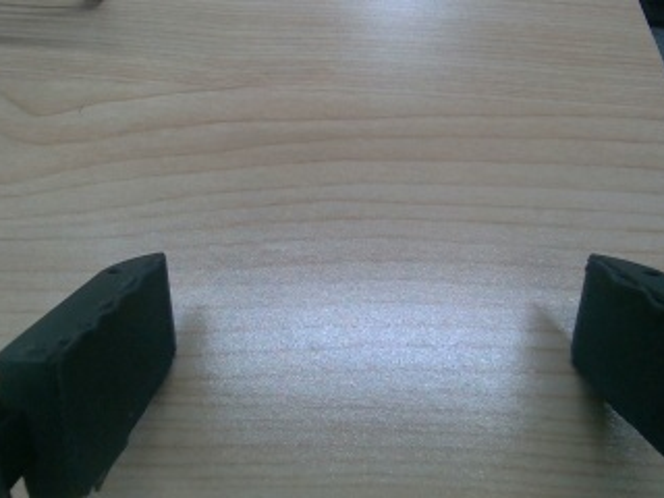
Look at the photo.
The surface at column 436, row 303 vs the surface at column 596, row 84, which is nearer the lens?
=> The surface at column 436, row 303
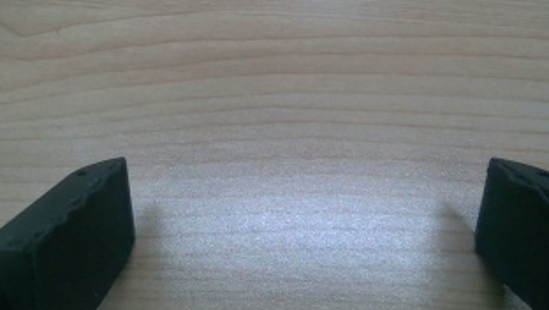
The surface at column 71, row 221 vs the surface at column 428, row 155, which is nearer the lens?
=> The surface at column 71, row 221
